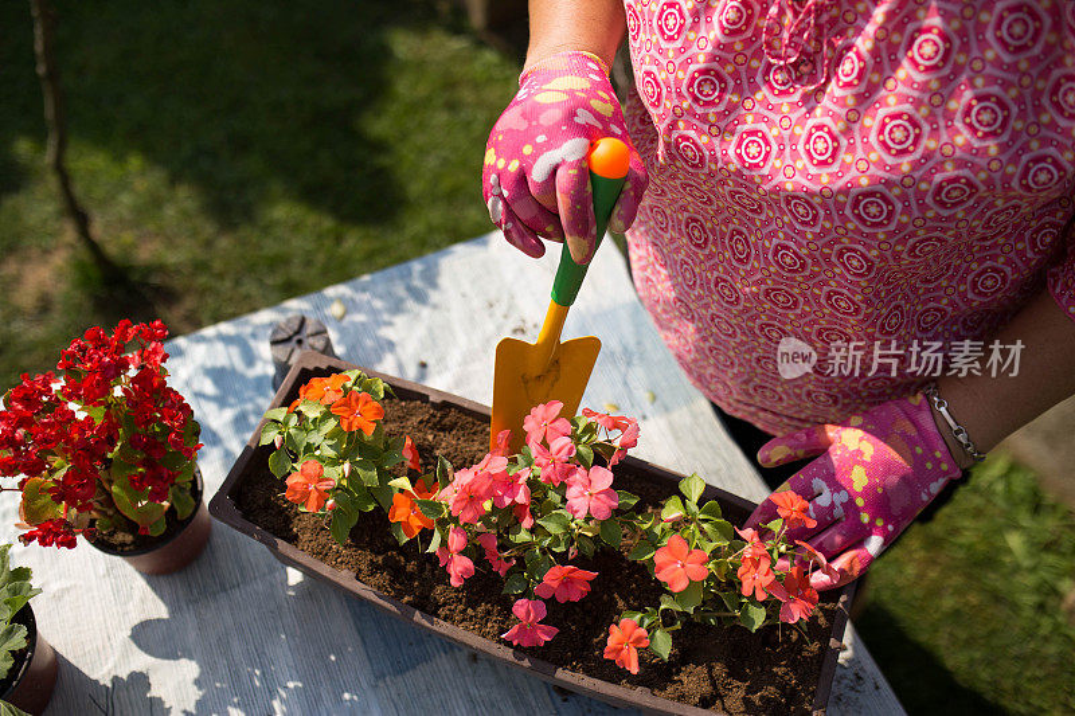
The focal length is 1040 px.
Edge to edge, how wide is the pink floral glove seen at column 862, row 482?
My estimate is 0.095 metres.
